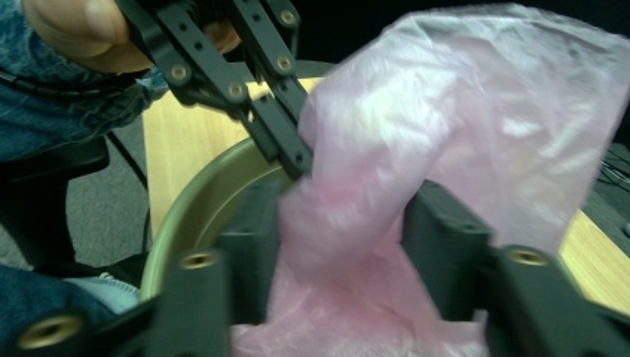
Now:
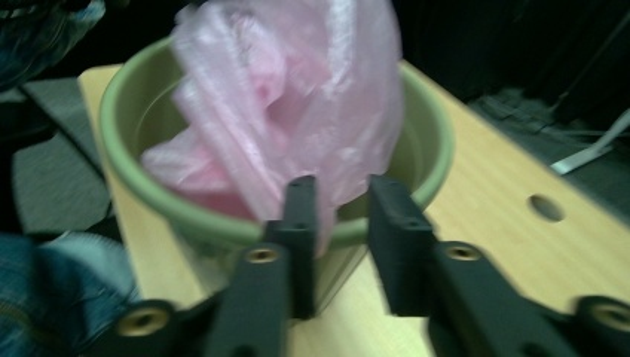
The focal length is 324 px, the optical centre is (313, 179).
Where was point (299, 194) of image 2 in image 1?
on the gripper
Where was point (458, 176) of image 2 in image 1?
hidden
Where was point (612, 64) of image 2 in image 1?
out of view
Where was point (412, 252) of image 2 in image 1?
on the gripper
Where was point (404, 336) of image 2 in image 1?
out of view
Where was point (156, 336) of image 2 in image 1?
on the gripper
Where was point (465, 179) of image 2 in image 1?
hidden
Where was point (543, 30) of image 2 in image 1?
out of view
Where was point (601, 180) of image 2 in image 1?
out of view
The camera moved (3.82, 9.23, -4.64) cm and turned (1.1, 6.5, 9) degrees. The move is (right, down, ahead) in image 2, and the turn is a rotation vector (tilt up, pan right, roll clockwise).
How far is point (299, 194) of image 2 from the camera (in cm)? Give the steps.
In image 1: it moves with the camera, so can't triangulate
Estimated depth ≈ 9.5 cm
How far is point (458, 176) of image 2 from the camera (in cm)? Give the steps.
In image 1: hidden, so can't triangulate
Estimated depth ≈ 48.0 cm
